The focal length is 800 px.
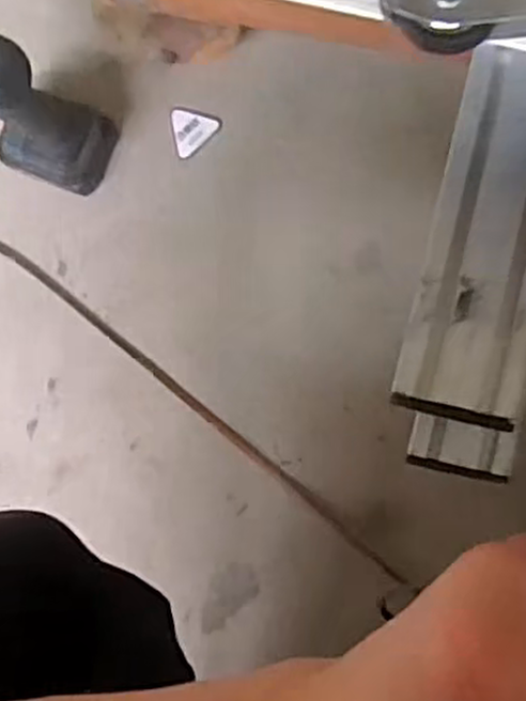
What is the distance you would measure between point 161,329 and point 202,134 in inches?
7.05

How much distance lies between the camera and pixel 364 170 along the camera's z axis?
683 millimetres

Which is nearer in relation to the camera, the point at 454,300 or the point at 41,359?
the point at 454,300

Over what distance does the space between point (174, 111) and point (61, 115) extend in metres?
0.10

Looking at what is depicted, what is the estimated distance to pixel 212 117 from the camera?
0.72 metres

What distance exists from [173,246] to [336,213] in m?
0.15

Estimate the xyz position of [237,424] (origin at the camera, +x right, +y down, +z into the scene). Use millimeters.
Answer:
(-22, 67, 722)

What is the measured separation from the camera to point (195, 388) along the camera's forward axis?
0.73 meters

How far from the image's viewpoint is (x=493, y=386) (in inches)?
12.12

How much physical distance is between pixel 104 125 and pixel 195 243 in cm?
13.0

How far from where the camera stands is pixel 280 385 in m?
0.72

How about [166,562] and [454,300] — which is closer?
[454,300]

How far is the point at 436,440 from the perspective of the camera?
380mm

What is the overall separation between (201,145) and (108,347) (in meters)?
0.20

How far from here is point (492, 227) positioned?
0.31 m

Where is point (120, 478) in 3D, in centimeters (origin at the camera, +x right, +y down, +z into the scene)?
(-12.4, 11.2, 71.1)

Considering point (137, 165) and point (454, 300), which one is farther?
point (137, 165)

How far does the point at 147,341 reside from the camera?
28.85 inches

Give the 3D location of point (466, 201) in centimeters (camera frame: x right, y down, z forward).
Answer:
(8.2, -6.0, 31.6)

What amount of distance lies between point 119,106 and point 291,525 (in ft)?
1.35

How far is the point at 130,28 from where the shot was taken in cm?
65.4
